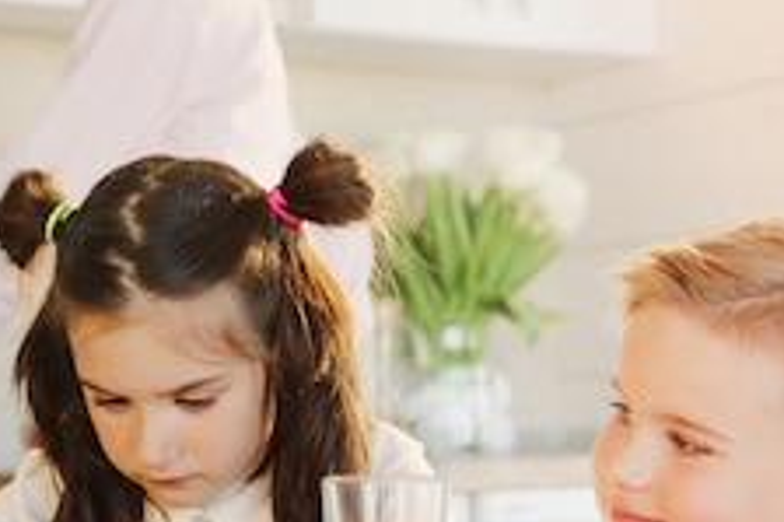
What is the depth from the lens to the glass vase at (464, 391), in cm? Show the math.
Edges: (456, 326), (456, 456)
True size across the line of sight ≈ 19.6 cm
Apparent size = 456 − 326 = 130 px
Focal length ≈ 2160 px
Distance from the camera = focal length × true size ÷ apparent size = 2160 × 19.6 ÷ 130 = 325.7 cm
